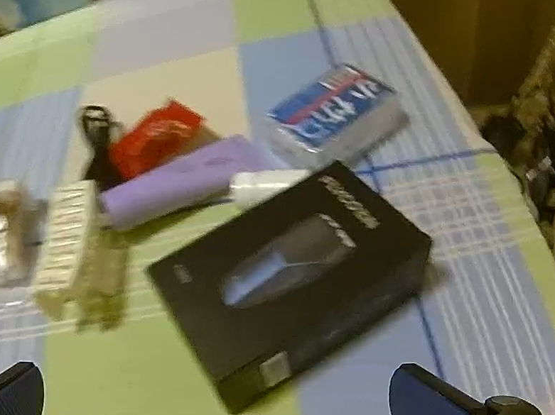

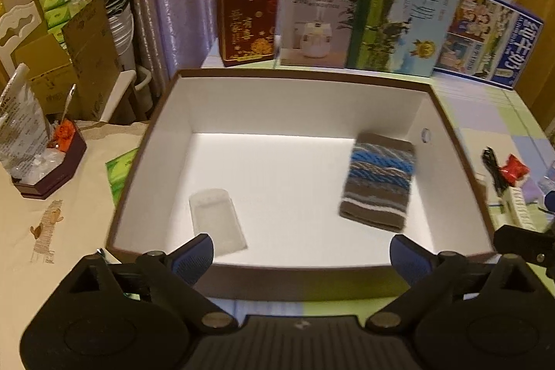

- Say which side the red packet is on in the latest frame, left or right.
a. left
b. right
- b
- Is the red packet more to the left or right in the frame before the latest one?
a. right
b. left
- b
